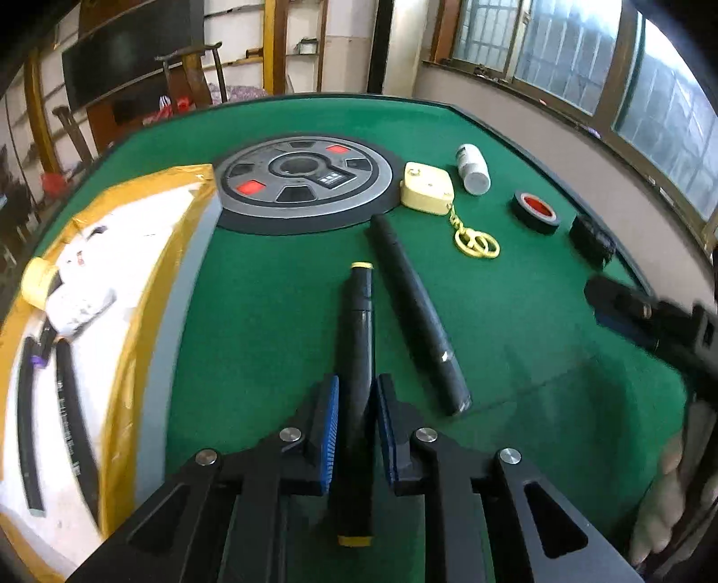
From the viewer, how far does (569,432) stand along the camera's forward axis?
11.9 centimetres

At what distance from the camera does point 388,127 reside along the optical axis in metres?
0.37

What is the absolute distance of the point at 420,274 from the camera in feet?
0.59

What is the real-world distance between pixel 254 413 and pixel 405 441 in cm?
7.8

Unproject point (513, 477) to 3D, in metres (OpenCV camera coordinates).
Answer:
(0.040, 0.043, 0.052)

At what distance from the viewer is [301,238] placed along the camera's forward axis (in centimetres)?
19.1

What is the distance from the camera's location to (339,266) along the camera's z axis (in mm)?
178

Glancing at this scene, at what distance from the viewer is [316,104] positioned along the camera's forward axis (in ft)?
1.45

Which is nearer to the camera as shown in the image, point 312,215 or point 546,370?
point 546,370

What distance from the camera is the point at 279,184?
233mm

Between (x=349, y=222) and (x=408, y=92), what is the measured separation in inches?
75.99

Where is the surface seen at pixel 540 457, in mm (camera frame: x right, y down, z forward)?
(104, 82, 112)

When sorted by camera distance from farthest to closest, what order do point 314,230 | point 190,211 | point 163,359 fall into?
point 314,230
point 190,211
point 163,359

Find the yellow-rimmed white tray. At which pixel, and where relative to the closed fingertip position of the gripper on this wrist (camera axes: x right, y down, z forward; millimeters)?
(135,323), offset (-88, -29, -46)

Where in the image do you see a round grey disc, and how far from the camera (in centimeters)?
(305,180), 24.0 centimeters

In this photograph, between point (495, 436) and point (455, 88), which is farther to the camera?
point (455, 88)

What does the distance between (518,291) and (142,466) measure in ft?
0.82

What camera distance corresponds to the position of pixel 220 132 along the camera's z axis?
1.103 ft

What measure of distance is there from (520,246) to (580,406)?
149 mm
